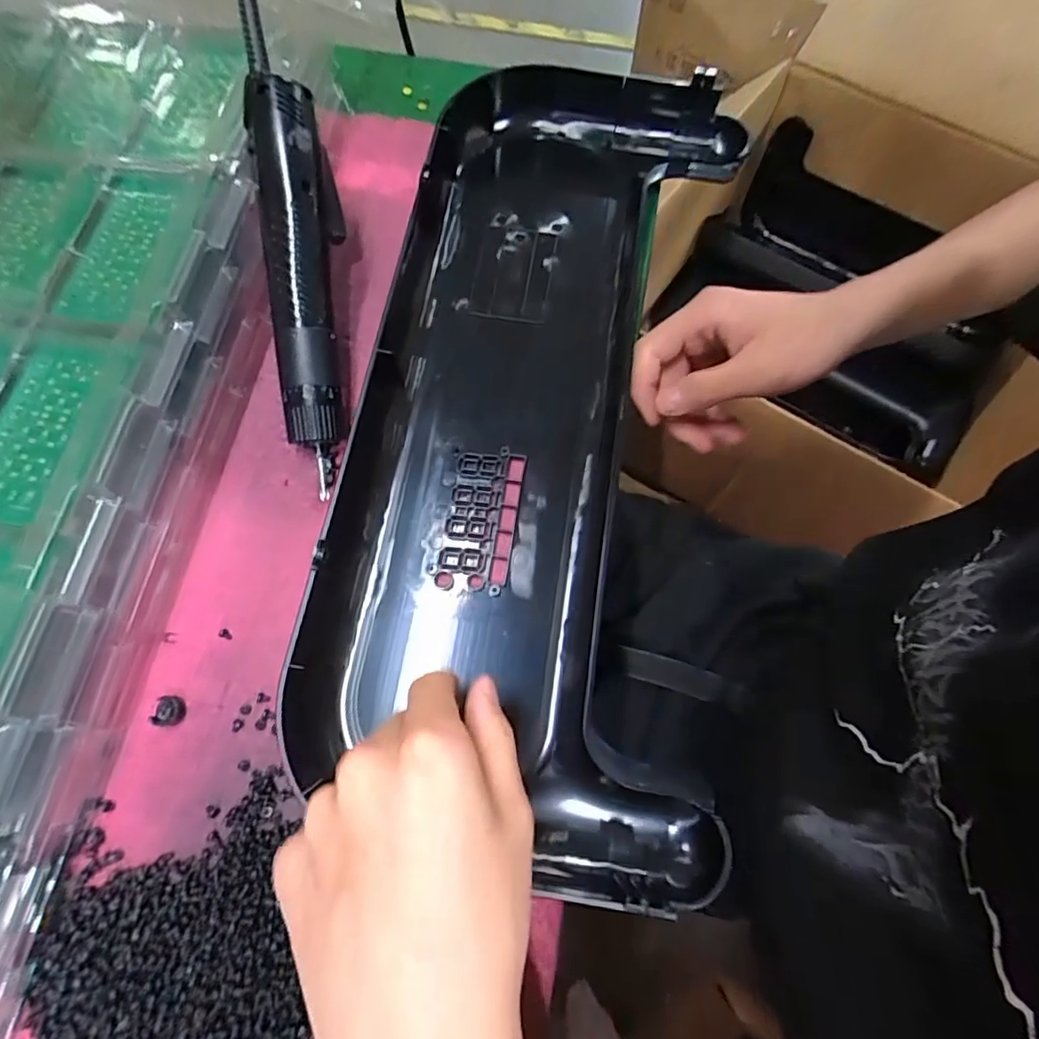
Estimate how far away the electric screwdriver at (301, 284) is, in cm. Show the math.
Edge pixels: (274, 74), (328, 495)
Physical size across the line of sight: about 24.0 cm
Size in the image = sqrt((328 - 274)^2 + (495 - 74)^2) = 424 px
Focal length: about 580 px
Distance from the camera = focal length * physical size / size in the image = 580 * 24.0 / 424 = 32.8 cm
